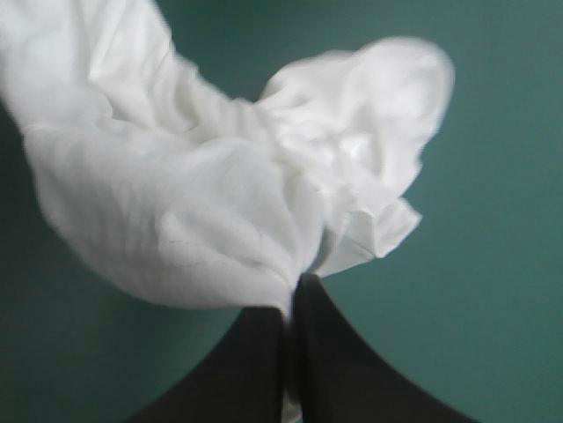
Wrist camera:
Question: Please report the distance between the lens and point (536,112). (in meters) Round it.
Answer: 0.43

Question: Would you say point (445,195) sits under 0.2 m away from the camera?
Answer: No

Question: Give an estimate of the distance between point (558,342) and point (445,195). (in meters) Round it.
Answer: 0.18

